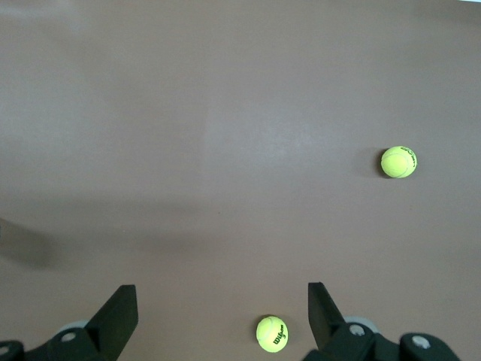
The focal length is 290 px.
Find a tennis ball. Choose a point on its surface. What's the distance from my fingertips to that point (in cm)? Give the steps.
Where the fingertips would meet: at (223, 287), depth ≈ 16.4 cm
Tennis ball: at (271, 334), depth ≈ 59.7 cm
Ahead = object depth − fingertip depth = 59.7 − 16.4 = 43.3 cm
Right of the fingertips ≈ 7.2 cm
Down from the fingertips ≈ 25.5 cm
Distance = √(ahead² + right² + down²) = √(43.3² + 7.2² + 25.5²) = 50.8 cm
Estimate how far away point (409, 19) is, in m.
0.619
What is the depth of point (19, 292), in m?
0.631
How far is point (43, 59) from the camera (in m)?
0.601
